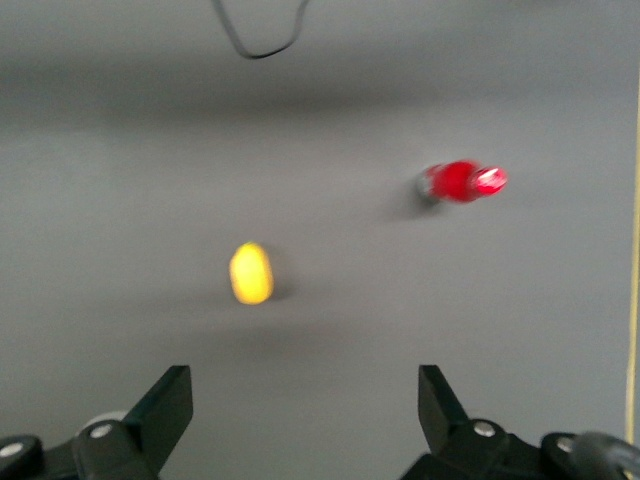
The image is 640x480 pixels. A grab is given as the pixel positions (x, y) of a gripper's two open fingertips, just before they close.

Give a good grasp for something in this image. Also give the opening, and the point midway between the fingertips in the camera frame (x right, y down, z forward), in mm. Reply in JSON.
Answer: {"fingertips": [[472, 159], [472, 208]], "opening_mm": 52, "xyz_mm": [159, -61, 413]}

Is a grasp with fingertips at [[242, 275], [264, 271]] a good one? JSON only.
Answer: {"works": false, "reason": "too_narrow"}

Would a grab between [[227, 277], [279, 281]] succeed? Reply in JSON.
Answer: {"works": true}

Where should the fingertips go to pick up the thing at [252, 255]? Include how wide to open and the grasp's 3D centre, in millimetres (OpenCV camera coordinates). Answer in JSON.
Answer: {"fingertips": [[230, 275], [275, 268]], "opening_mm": 66, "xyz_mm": [-102, 45, 552]}

